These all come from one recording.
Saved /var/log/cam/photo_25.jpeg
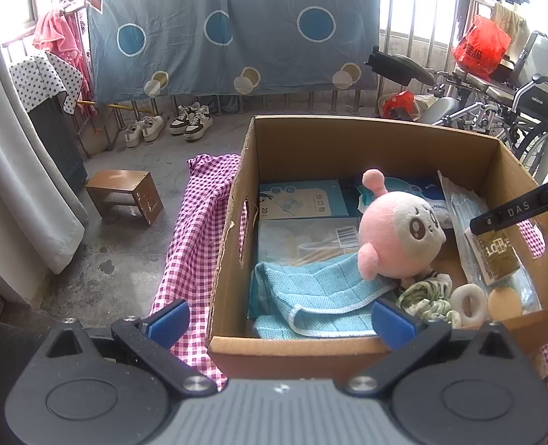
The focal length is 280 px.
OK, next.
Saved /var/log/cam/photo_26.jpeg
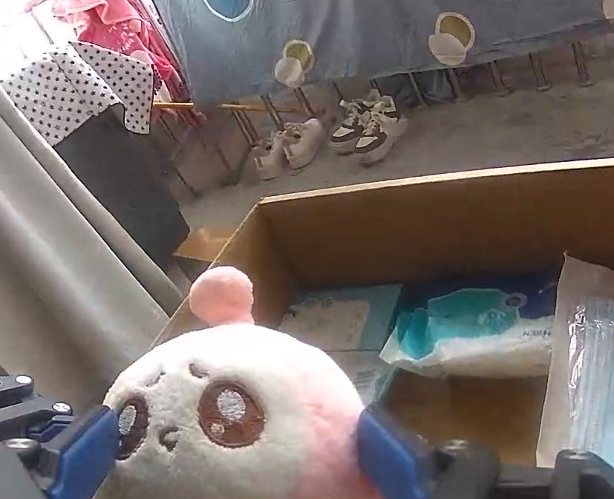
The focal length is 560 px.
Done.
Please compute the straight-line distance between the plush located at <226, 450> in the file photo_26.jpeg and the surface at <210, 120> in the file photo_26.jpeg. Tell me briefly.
roughly 234.6 cm
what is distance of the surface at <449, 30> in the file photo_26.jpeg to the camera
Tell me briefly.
Depth: 164.1 cm.
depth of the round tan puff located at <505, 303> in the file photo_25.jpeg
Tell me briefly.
22.2 cm, roughly.
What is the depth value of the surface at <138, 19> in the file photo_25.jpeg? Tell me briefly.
I'd estimate 126.6 cm.
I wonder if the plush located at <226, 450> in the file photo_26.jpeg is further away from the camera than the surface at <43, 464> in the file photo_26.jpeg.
yes
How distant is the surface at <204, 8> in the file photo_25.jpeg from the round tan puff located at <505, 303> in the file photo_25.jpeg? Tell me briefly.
I'd say 174.7 cm.
